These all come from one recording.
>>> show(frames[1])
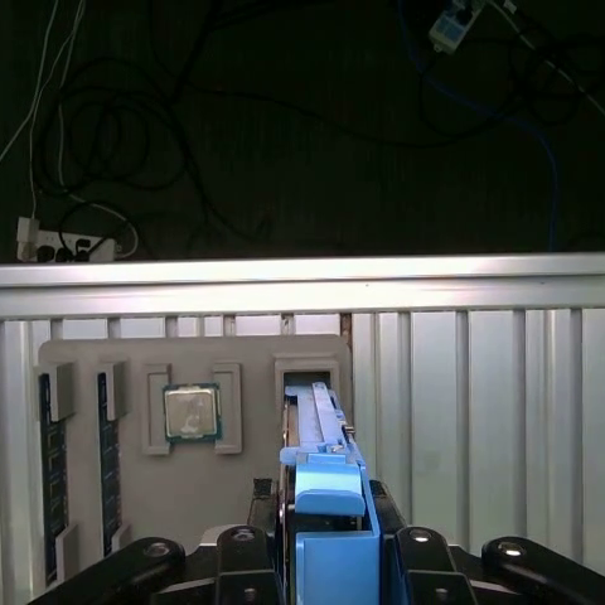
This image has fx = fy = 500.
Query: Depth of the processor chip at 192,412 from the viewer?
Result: ~32 centimetres
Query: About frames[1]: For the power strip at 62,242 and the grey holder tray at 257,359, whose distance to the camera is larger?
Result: the power strip
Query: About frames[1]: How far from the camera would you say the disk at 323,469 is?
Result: ~13 centimetres
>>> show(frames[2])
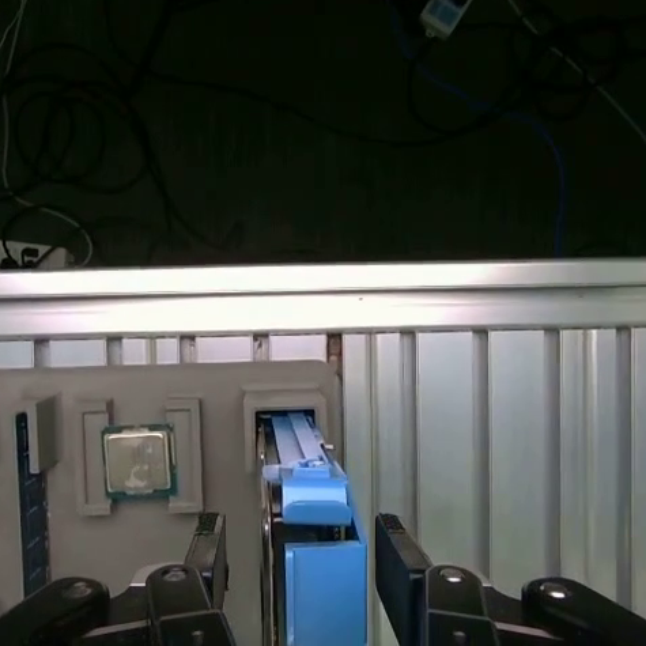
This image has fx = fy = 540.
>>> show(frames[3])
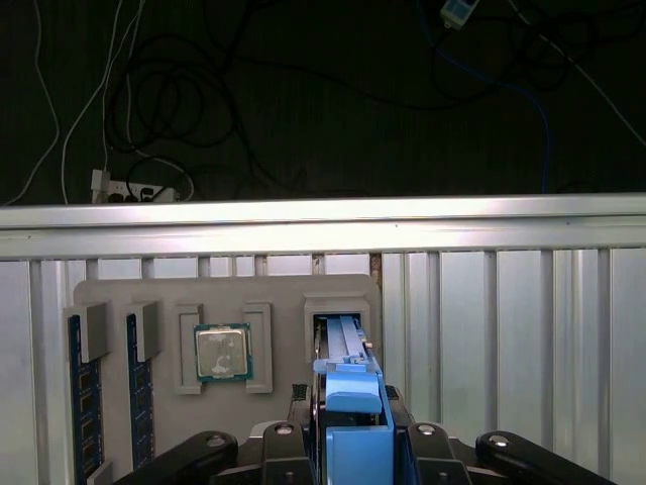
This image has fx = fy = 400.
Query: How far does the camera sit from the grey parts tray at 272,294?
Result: ~27 centimetres
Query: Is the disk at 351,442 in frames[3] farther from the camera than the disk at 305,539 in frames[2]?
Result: nope
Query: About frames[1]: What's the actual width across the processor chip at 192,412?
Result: ~4 centimetres
